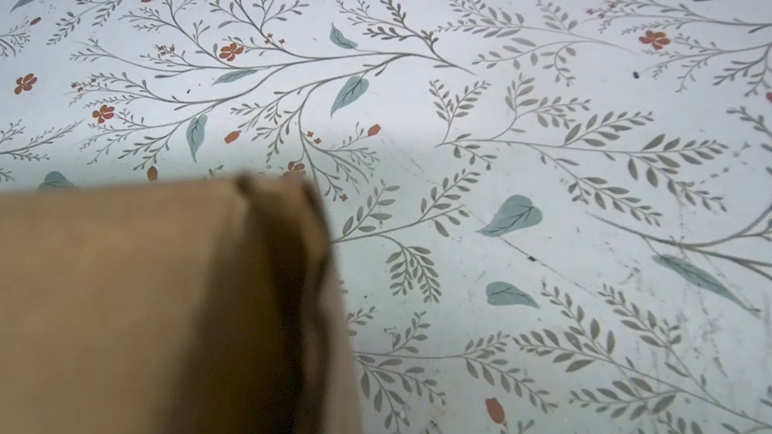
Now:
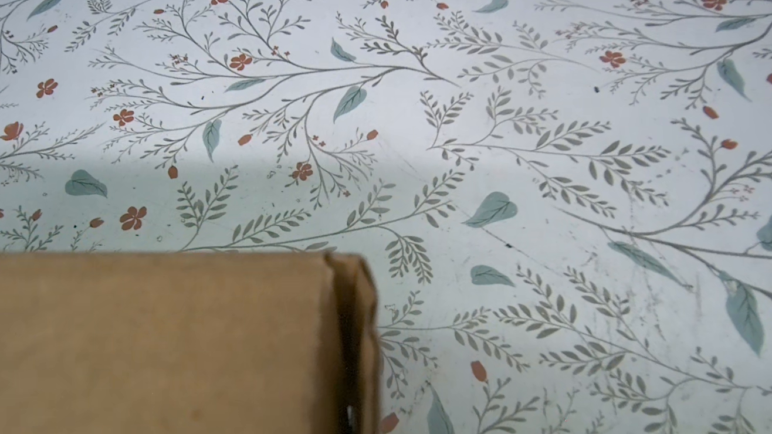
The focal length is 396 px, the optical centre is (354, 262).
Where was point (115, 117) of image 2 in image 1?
[95, 114]
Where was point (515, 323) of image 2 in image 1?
[540, 352]
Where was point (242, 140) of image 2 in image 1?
[229, 137]
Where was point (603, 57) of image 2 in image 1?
[643, 38]
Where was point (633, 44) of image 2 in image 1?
[679, 22]
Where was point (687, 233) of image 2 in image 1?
[752, 245]
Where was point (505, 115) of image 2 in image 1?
[527, 106]
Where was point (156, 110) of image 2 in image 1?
[138, 105]
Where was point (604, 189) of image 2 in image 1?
[647, 192]
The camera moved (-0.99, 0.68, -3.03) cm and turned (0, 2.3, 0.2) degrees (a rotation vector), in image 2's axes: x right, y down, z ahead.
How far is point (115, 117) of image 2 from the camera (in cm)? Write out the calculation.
In image 1: (95, 114)
Lens distortion: small, but non-square pixels can throw off triangulation
Depth by eye ≈ 27.8 cm
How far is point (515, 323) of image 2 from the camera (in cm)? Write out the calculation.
In image 1: (540, 352)
Lens distortion: small
Without the rotation = (540, 352) rotated by (0, -2.3, -0.2) degrees = (521, 350)
Shift in y = 350 - 323 = 27 px
Pixels from centre = 350 - 262 = 88 px
Depth = (focal length * move down - pixels from centre * move ahead) / shift = (396 * 0.68 - 88 * (-3.03)) / 27 = (269.28 - (-266.64)) / 27 = 535.92 / 27 = 19.8 cm
